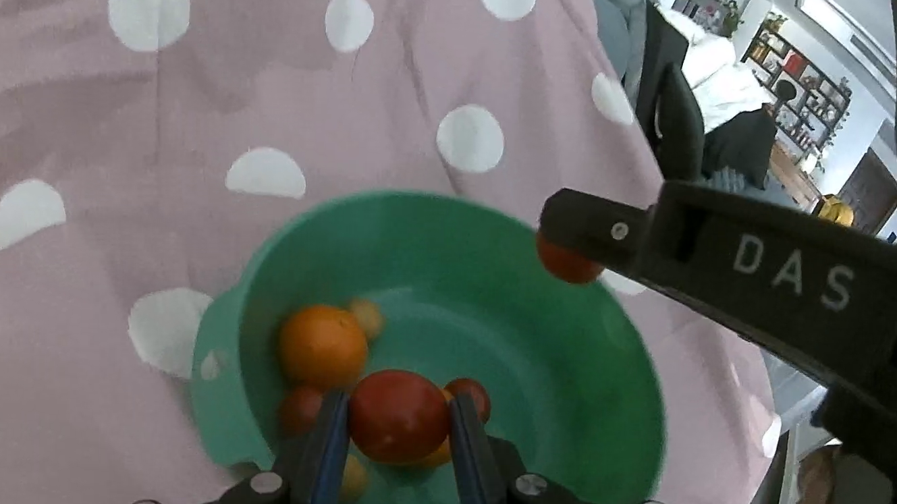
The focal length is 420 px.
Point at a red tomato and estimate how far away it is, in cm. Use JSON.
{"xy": [399, 426], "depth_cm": 10.9}
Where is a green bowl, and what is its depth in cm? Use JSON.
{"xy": [592, 374], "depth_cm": 22.4}
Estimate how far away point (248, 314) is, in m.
0.15
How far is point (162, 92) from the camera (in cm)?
24.5
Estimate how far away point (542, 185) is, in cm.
37.0
